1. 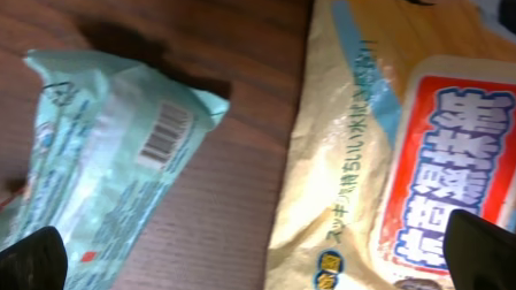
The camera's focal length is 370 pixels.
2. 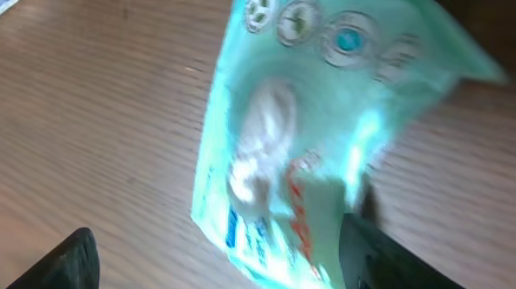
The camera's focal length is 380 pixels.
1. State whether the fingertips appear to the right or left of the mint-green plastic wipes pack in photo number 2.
left
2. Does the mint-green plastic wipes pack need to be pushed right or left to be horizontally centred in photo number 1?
right
